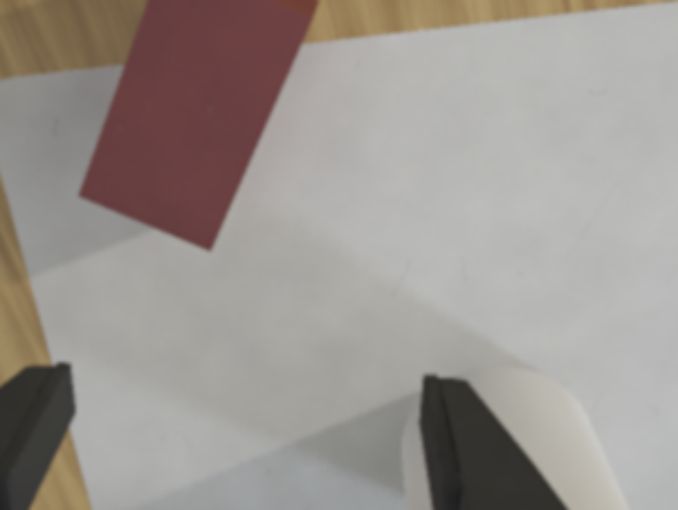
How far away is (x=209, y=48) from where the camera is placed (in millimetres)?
224

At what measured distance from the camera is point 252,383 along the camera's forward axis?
0.332 metres

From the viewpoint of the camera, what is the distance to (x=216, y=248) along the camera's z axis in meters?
0.305

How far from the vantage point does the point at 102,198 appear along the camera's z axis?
0.246 m

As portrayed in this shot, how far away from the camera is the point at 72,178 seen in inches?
11.57

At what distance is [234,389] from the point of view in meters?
0.333

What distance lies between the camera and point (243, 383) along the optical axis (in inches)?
13.06

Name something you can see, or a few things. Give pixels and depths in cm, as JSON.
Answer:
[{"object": "block", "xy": [196, 93], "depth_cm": 23.0}]
